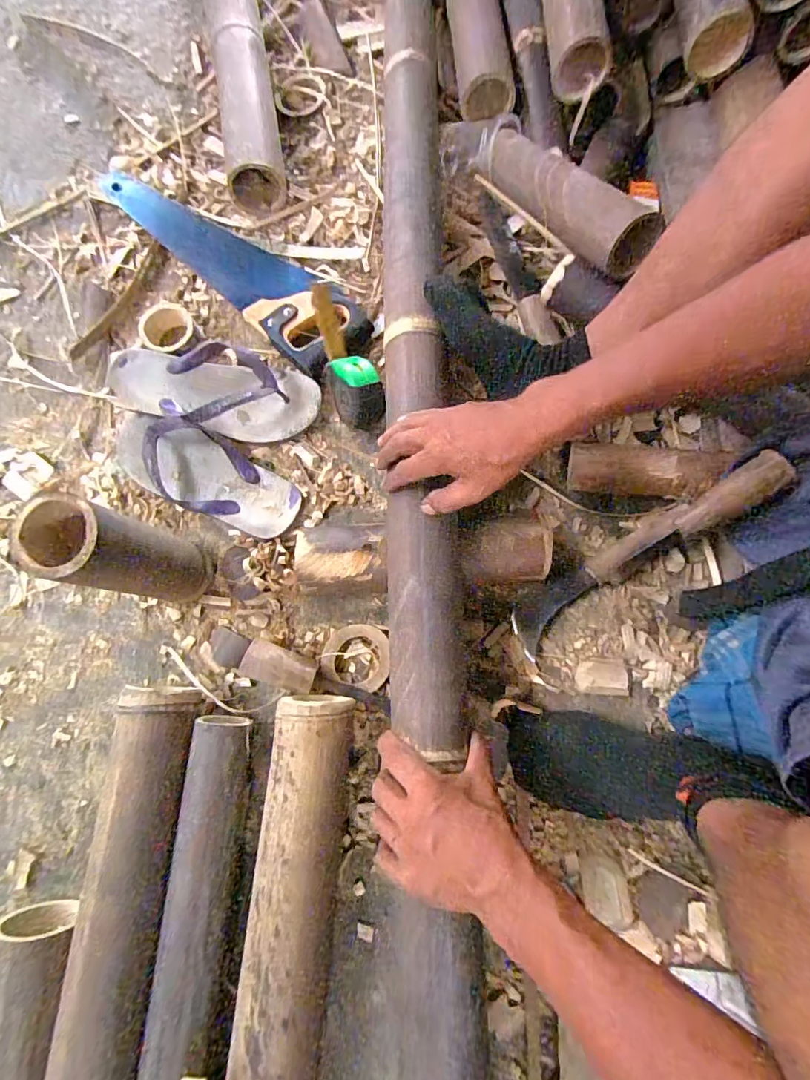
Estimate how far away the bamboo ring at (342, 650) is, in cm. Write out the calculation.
Edges: (319, 659), (390, 659)
Real size ~ 8.0 cm
Apparent size = 390 - 319 = 71 px
Focal length ~ 470 px
Distance = focal length * real size / apparent size = 470 * 8.0 / 71 = 53.0 cm
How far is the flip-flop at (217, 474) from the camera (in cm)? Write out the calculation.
Edges: (117, 433), (299, 514)
Real size ~ 24.3 cm
Apparent size = sqrt((299 - 117)**2 + (514 - 433)**2) = 199 px
Distance = focal length * real size / apparent size = 470 * 24.3 / 199 = 57.4 cm
